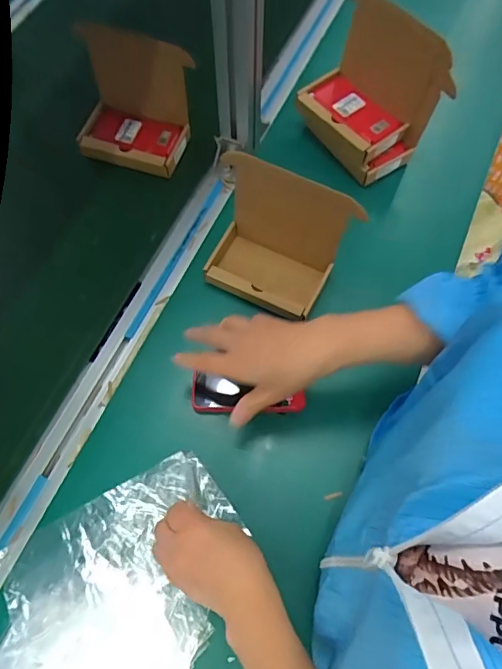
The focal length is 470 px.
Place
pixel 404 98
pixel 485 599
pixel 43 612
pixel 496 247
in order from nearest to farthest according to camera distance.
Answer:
pixel 485 599 → pixel 43 612 → pixel 404 98 → pixel 496 247

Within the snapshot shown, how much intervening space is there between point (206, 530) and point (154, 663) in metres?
0.137

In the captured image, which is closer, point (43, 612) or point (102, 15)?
point (43, 612)

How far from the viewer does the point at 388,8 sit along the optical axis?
0.529m

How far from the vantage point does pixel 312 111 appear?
623 mm

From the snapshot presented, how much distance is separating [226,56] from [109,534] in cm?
51.1

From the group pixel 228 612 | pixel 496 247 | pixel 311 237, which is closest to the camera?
pixel 228 612

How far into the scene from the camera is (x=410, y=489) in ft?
0.812

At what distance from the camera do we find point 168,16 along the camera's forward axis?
1.713 ft

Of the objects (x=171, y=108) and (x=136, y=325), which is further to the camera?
(x=171, y=108)

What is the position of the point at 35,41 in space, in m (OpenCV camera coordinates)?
(-0.284, -0.387, 0.615)

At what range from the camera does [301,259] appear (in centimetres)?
57.5

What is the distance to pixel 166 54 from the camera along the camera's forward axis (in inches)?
22.44

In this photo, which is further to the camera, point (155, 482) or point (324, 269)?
point (324, 269)

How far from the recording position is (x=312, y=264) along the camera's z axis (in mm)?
573

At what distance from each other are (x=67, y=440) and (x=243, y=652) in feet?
0.933

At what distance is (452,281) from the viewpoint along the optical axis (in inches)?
14.80

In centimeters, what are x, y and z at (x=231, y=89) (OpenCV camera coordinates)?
(-2.3, -28.6, 54.3)

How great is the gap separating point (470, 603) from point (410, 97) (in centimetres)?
60.7

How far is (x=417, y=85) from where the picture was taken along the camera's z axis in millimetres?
586

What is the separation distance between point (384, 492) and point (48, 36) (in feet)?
2.220

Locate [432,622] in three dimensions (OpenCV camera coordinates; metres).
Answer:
(0.060, 0.096, 0.155)

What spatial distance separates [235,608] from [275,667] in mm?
51
